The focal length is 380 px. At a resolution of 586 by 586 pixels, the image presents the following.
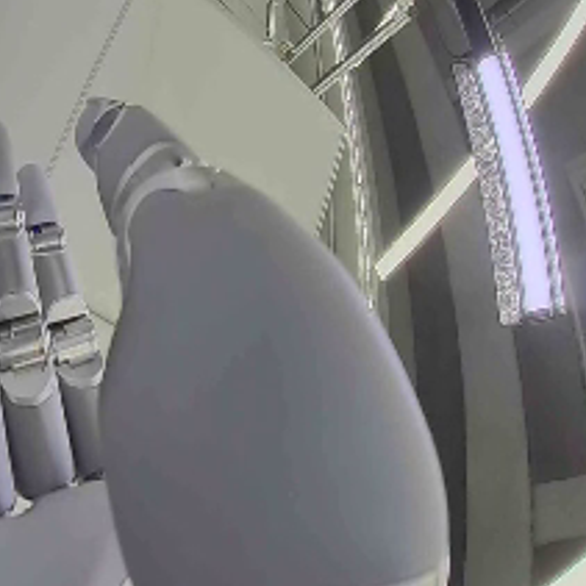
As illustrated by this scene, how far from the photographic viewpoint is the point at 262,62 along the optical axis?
140.6cm

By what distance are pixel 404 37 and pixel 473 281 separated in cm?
168.1

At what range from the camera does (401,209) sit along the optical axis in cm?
267.6

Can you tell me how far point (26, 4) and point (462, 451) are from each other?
8.730 feet

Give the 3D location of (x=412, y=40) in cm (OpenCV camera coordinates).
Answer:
(108.4, -157.0, 285.2)

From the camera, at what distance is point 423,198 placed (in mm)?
2578

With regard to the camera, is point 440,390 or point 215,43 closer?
point 215,43

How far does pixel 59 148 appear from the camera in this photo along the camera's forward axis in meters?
1.031

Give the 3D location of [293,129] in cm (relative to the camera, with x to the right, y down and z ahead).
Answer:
(2.1, -54.3, 154.9)

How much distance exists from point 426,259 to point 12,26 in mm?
2552

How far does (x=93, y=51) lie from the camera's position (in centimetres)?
101.7

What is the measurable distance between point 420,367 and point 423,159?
44.01 inches

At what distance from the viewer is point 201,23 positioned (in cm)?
122.6

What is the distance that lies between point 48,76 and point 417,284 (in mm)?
2370

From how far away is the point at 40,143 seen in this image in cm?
98.2

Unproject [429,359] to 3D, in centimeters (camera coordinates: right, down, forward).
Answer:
(88.0, 33.6, 242.3)

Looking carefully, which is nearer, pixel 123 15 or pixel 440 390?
pixel 123 15

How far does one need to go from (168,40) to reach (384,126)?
211.4cm

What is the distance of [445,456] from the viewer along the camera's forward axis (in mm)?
2164

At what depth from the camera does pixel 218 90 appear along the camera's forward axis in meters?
1.317
